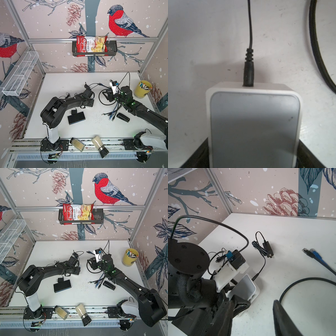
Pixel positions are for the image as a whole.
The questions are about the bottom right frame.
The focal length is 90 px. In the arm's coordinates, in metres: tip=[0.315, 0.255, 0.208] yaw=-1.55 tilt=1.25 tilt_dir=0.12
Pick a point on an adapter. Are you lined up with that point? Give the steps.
Adapter: pixel (267, 249)
Where the gripper would land if lowered straight down: (276, 330)
Offset right in the picture ≈ 0.013 m, ignoring height (the point only appears left of the landing spot because of the viewpoint)
Offset up in the picture ≈ 0.218 m
Picture right, in the arm's axes = (cos(yaw), sin(yaw)) = (cos(-1.55), sin(-1.55)) = (0.021, -1.000)
Picture up, in the arm's axes = (-sin(yaw), cos(yaw)) = (1.000, 0.021)
Move = offset right · picture right + offset up · picture up = 0.013 · (0.021, -1.000) + 0.218 · (1.000, 0.021) = (0.218, -0.008) m
Goal = tip + move = (0.315, 0.255) + (0.218, -0.008) = (0.533, 0.247) m
Distance to move = √(0.218² + (-0.008)²) = 0.218 m
Lined up (within 0.02 m)? 0.218 ≥ 0.02, so no
